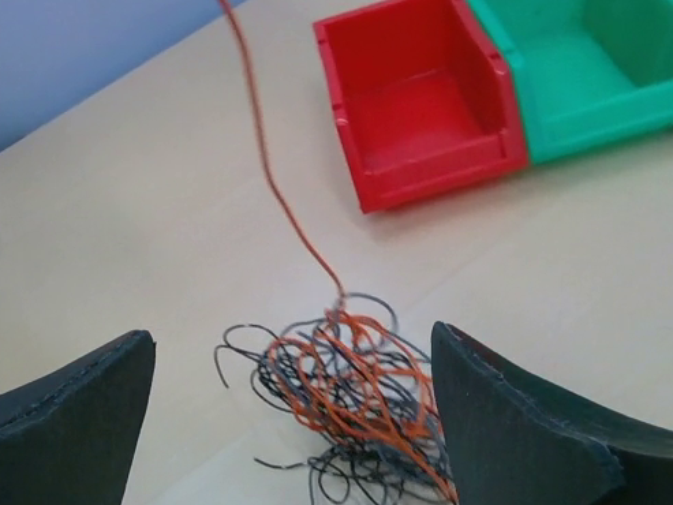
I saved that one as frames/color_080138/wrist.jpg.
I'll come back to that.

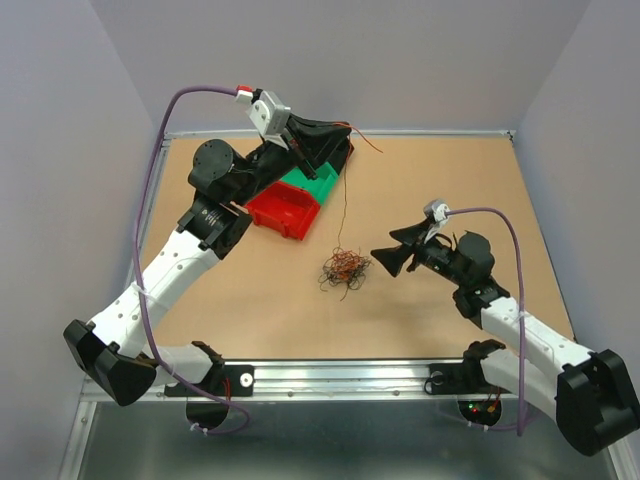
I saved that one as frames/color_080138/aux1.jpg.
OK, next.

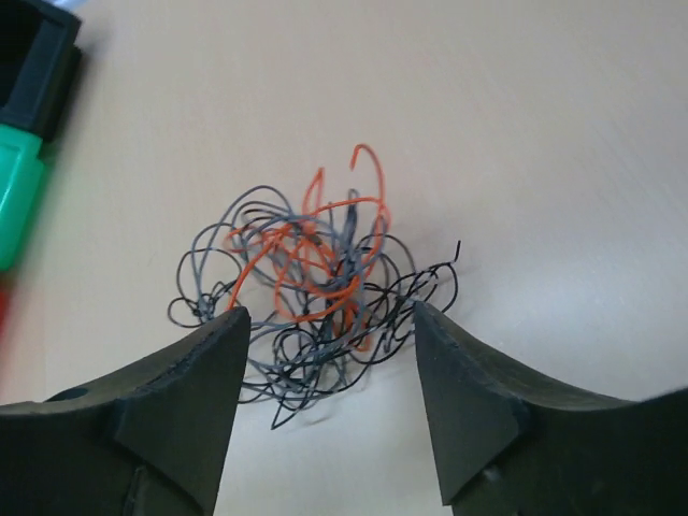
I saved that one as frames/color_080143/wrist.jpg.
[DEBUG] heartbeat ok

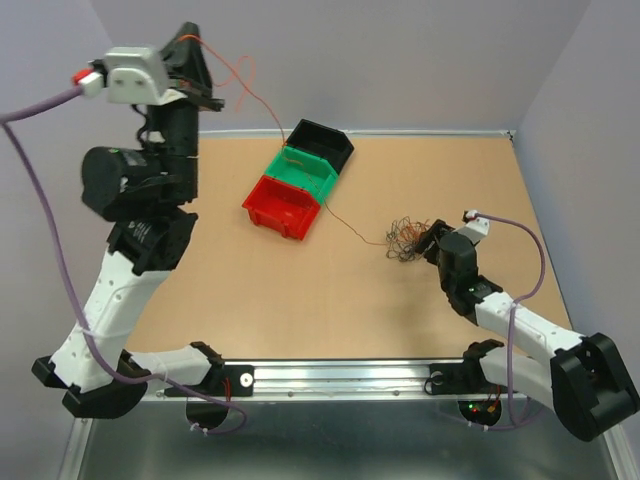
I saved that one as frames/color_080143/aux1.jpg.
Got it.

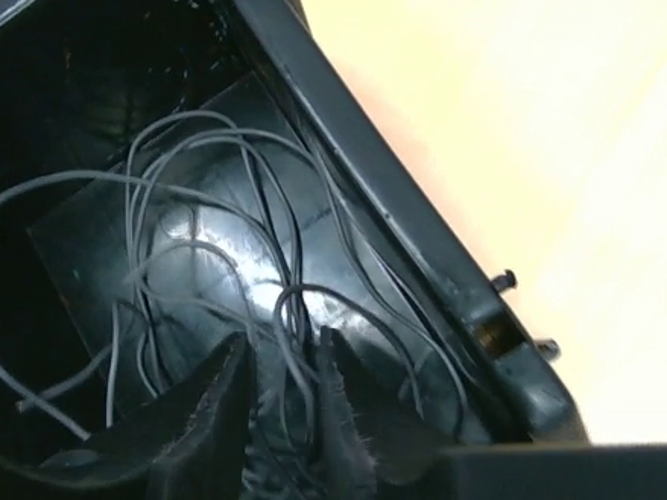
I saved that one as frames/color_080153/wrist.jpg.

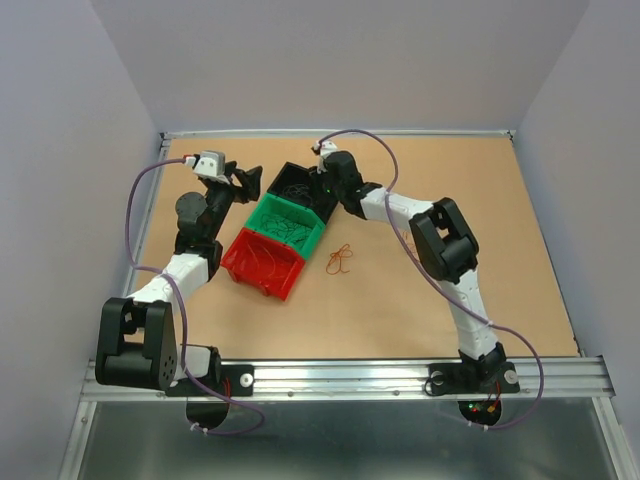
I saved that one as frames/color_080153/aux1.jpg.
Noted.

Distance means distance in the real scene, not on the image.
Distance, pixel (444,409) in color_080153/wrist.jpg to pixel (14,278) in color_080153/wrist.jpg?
5.2 inches
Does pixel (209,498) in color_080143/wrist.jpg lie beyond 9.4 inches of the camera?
nope
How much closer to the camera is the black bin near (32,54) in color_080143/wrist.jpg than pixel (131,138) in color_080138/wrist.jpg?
8.2 inches
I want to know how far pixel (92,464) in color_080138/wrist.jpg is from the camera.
4.0 inches
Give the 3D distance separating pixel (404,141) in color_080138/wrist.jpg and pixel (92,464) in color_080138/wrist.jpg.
15.6 inches
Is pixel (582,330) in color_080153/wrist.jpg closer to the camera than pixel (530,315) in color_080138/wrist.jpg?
yep
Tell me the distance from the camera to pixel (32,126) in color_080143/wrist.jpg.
13.8 inches
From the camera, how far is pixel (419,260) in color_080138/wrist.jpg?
15.1 inches
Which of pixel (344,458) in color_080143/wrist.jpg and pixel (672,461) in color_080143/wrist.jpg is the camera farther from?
pixel (344,458) in color_080143/wrist.jpg
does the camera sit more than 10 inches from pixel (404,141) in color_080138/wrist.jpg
yep
